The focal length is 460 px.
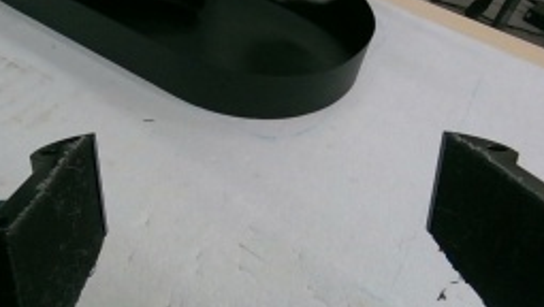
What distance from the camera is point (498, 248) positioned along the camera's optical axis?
9.4cm

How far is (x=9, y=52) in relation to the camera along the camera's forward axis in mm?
264

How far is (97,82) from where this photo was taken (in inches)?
10.18

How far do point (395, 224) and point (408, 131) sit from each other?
0.07 meters

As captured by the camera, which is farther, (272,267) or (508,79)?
(508,79)

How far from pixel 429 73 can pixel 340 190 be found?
0.451 feet

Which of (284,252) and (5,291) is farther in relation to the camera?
(284,252)

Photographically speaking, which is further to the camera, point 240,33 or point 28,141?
point 240,33

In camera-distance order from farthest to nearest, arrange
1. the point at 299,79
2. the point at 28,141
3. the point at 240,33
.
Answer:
1. the point at 240,33
2. the point at 299,79
3. the point at 28,141

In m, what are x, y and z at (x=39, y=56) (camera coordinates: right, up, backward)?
(-0.137, 0.057, -0.266)

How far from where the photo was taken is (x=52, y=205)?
81 millimetres

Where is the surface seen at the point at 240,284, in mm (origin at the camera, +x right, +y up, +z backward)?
(-13, -54, -187)

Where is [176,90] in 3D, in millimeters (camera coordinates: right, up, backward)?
(-54, 35, -259)

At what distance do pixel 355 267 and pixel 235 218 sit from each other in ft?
0.19

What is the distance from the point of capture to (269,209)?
0.714 feet

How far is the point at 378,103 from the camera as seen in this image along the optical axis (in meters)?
0.29

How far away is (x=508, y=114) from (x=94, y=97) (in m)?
0.25

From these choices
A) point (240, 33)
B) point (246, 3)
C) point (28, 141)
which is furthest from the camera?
point (246, 3)

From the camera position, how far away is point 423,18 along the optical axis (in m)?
0.38

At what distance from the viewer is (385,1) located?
395 millimetres

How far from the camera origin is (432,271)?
0.21m

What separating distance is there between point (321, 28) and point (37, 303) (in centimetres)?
29.7

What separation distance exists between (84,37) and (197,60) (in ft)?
0.27
